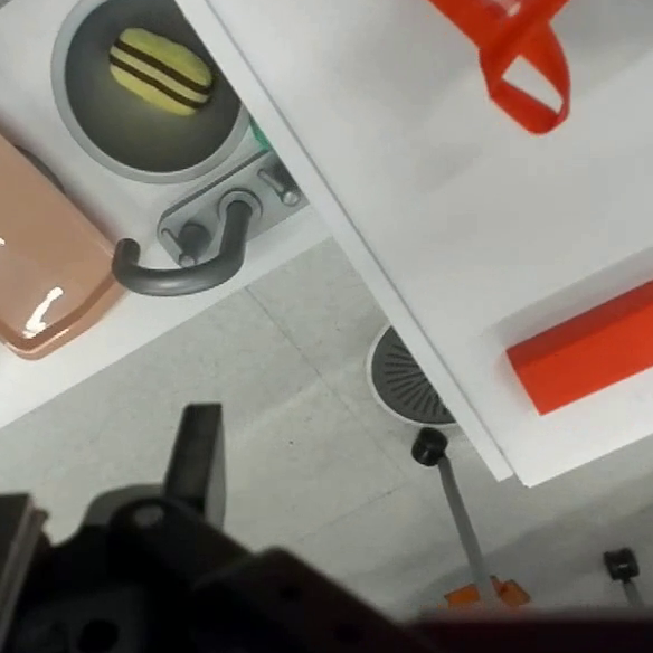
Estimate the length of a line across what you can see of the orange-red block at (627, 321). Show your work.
Physical span ≈ 3.1 cm
Edges: (616, 296), (649, 367)
Span in the image = √((649 − 616)² + (367 − 296)²) = 78 px
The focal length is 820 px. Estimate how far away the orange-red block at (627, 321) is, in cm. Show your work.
Depth = focal length × physical span ÷ span in the image = 820 × 3.1 ÷ 78 = 32.6 cm
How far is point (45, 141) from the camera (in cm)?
68.0
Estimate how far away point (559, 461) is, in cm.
37.0
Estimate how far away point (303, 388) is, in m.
1.33
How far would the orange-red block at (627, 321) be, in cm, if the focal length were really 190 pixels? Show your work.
Depth = focal length × physical span ÷ span in the image = 190 × 3.1 ÷ 78 = 7.6 cm
